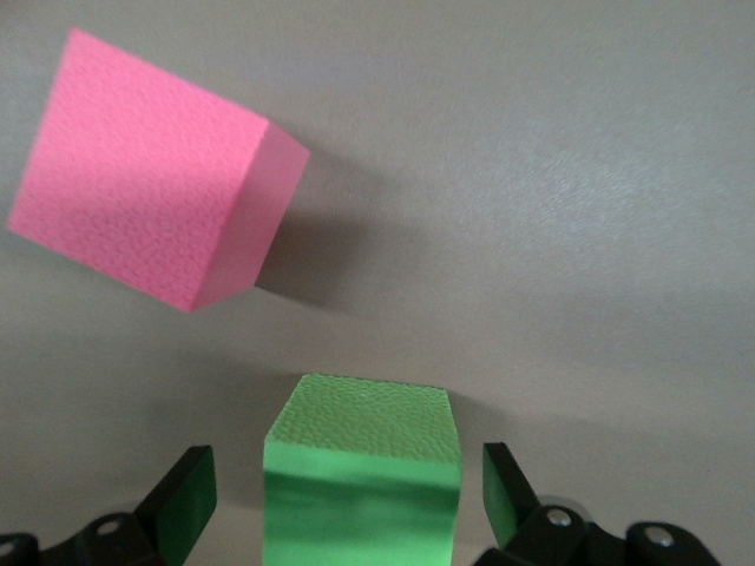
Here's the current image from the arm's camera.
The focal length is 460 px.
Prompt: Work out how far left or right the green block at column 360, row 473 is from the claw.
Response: Right: 0.5 cm

